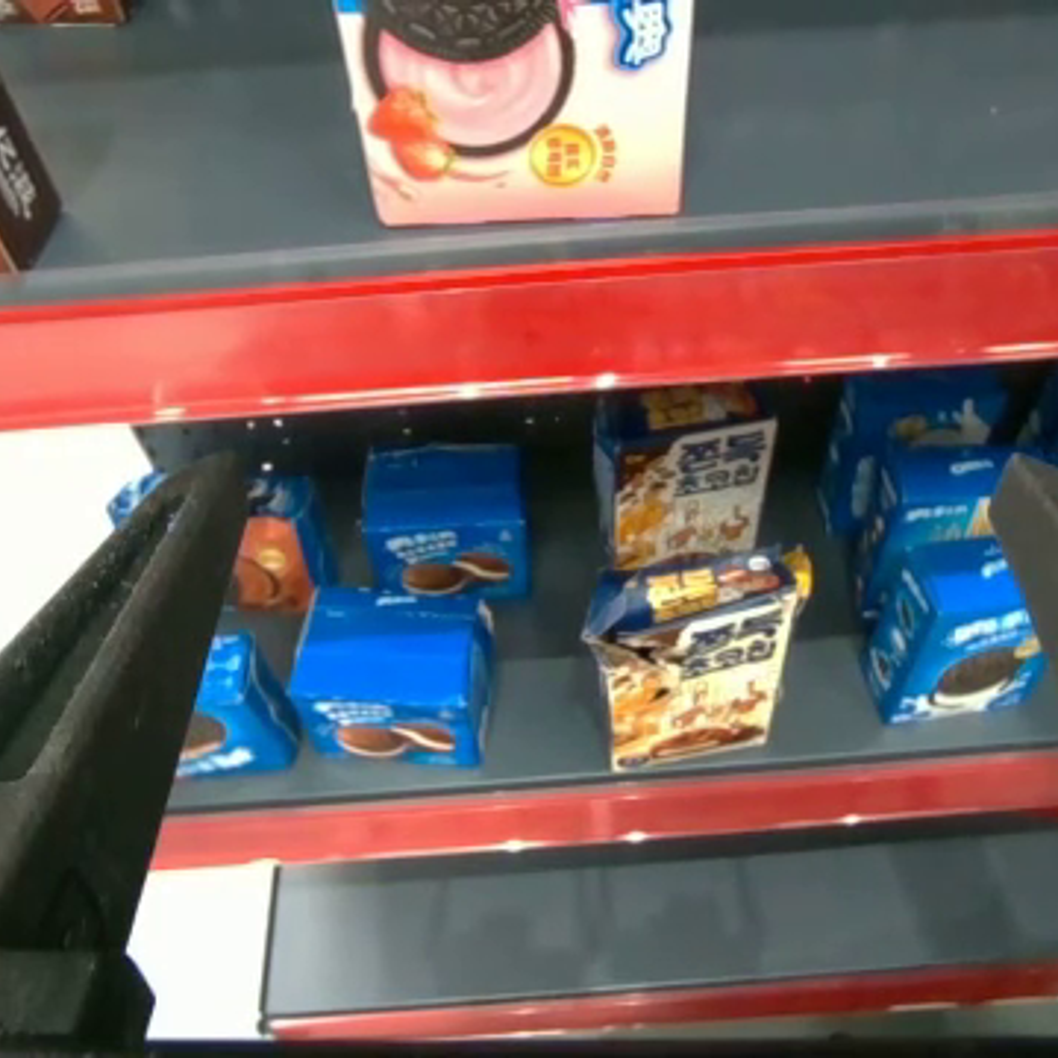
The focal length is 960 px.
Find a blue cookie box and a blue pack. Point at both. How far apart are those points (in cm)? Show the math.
Blue cookie box: pixel (239, 692), depth ≈ 55.5 cm
Blue pack: pixel (389, 686), depth ≈ 55.6 cm
Gap across the image ≈ 8.7 cm
Depth gap = 55.6 - 55.5 = 0.1 cm
Total distance = √(gap across the image² + depth gap²) = √(8.7² + 0.1²) = 8.7 cm
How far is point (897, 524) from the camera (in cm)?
58.5
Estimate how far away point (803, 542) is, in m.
0.702
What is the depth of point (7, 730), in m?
0.085
